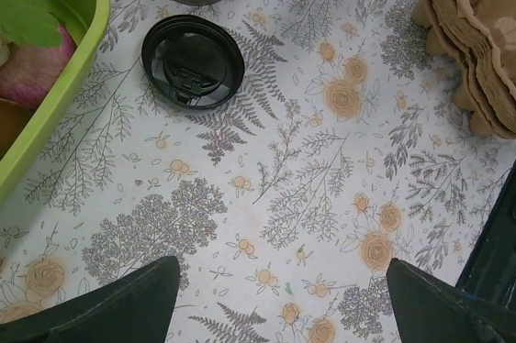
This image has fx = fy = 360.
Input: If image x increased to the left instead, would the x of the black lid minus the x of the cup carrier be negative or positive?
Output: positive
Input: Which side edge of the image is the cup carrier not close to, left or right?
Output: left
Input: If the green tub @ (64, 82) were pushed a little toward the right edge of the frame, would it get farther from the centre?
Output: no
